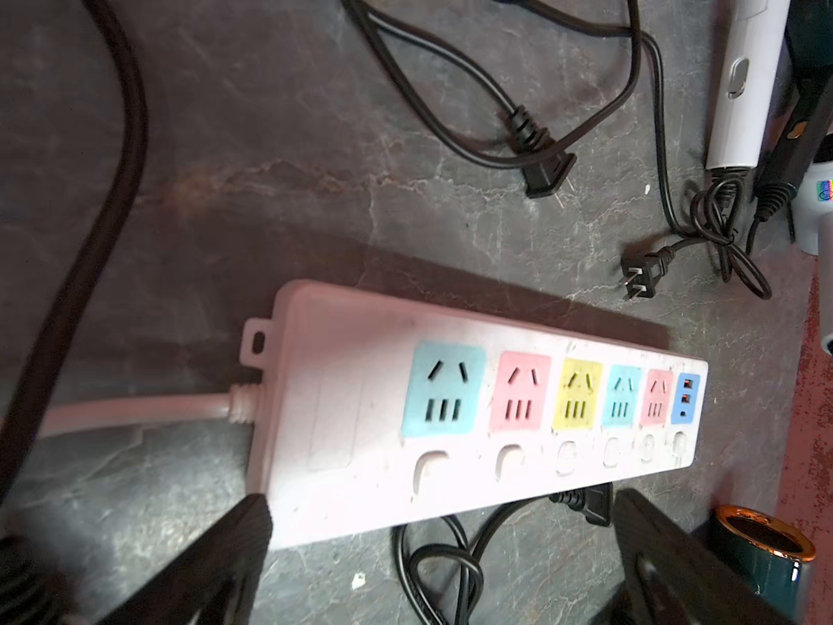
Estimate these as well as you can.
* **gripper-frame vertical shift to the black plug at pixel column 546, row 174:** 65 millimeters up
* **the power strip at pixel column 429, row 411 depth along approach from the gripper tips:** 41 millimeters
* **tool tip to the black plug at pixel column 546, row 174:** 149 millimeters
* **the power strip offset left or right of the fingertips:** 5 millimeters left
